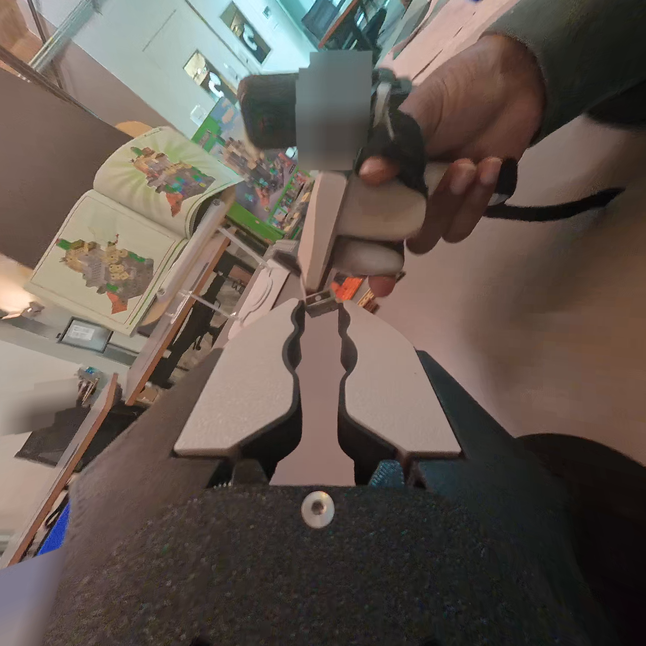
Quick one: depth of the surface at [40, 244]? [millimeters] Around 439 mm.
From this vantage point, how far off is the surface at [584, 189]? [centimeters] Around 20 cm.
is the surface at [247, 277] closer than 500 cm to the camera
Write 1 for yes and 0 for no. 1
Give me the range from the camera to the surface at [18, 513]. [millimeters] Looks like 3391 mm.
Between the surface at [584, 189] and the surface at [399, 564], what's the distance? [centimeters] About 27 cm.
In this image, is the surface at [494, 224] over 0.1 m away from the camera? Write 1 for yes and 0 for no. 1
